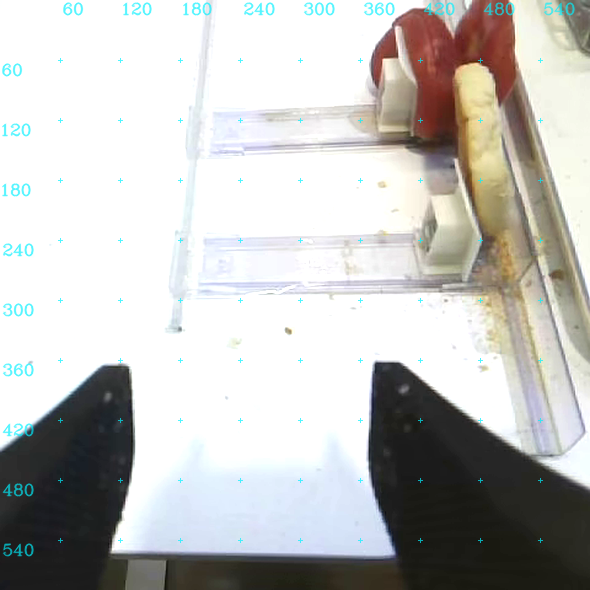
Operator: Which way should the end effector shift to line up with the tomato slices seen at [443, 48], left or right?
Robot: right
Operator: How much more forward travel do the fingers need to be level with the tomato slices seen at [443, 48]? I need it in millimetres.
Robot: approx. 249 mm
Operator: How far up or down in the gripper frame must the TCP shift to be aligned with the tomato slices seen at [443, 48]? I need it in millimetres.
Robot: 60 mm up
